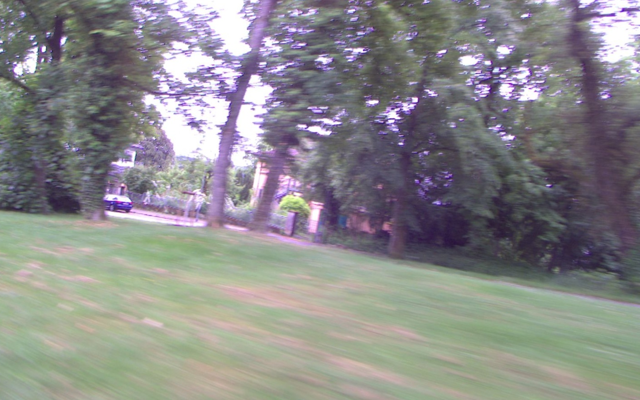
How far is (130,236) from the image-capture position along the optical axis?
984 centimetres

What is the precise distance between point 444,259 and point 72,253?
71.5 ft

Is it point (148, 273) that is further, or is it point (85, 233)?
point (85, 233)

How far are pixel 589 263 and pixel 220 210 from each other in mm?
20510

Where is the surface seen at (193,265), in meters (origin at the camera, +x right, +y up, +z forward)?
(-2.18, -1.08, 7.56)

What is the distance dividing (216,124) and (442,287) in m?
9.43

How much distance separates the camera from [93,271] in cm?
637

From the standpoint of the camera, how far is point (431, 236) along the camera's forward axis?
30.0 m

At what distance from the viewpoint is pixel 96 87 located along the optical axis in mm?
12176

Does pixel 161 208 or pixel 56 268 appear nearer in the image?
pixel 56 268

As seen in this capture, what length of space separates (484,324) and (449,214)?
2330 centimetres

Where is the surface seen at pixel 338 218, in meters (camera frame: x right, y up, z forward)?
(1.26, -1.24, 31.30)

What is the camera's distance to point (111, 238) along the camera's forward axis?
941 centimetres

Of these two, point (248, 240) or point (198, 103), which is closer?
point (248, 240)

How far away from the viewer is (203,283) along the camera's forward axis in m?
6.36

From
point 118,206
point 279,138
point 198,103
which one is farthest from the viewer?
point 118,206

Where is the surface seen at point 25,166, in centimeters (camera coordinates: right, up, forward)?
(-1043, 114, 1526)

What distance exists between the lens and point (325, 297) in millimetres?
5927

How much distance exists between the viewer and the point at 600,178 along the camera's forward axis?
15.2 meters

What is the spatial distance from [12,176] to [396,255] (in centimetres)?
1621

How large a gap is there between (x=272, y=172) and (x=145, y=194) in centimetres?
3757

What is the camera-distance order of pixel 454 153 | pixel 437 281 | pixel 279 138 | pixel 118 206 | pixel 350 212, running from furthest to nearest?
pixel 118 206 > pixel 350 212 > pixel 454 153 > pixel 279 138 > pixel 437 281

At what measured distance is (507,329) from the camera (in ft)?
16.5
